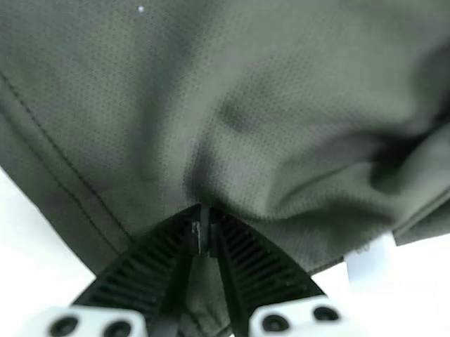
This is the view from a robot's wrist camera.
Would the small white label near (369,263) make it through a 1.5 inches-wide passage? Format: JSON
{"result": true}

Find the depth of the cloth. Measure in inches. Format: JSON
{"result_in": 4.3}

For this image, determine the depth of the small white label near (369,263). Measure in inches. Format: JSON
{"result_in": 5.2}

